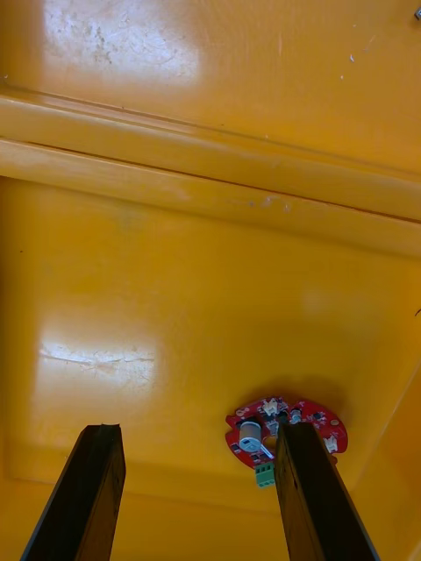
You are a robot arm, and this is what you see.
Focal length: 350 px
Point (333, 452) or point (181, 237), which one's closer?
point (181, 237)
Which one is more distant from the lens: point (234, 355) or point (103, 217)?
point (234, 355)
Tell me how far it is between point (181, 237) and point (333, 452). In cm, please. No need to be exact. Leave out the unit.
20
